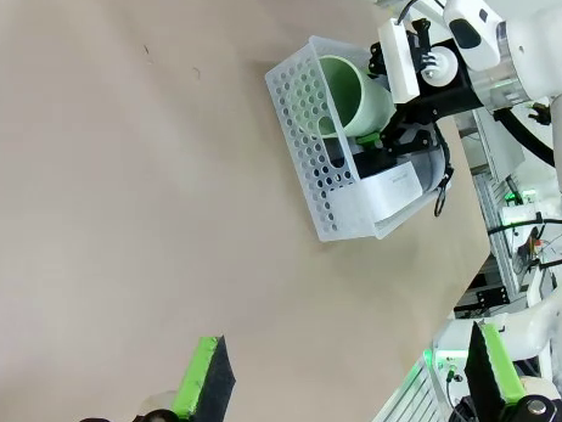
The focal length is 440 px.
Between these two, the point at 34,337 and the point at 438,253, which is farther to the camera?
the point at 438,253

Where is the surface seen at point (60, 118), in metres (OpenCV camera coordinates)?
(-0.154, -0.063, 0.277)

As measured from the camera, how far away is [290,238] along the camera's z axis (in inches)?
17.22

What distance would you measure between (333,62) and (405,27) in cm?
9.7

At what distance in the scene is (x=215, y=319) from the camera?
0.34 m

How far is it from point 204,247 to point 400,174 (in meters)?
0.27

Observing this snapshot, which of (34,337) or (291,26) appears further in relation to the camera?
(291,26)

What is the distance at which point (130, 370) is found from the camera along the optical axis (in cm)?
27.6

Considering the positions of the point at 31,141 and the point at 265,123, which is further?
the point at 265,123

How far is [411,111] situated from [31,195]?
370 mm

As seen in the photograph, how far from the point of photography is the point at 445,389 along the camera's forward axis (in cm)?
91.6

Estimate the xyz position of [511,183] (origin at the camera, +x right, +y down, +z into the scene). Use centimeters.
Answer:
(112.4, -13.7, 195.7)

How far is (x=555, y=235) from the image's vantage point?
223.1cm

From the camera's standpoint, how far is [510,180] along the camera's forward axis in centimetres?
196.4

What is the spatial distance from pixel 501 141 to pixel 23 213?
2060 mm

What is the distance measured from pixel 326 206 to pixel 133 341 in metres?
0.25

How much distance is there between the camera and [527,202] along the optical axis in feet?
5.96

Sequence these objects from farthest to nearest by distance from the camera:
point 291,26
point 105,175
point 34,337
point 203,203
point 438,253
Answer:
point 438,253 → point 291,26 → point 203,203 → point 105,175 → point 34,337

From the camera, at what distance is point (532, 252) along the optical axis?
6.316ft

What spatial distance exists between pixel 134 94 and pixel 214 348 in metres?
0.26

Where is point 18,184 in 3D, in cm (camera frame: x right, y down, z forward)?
(-16.6, -1.6, 24.6)

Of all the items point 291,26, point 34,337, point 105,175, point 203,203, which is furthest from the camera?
point 291,26

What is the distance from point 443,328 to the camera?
0.95 m
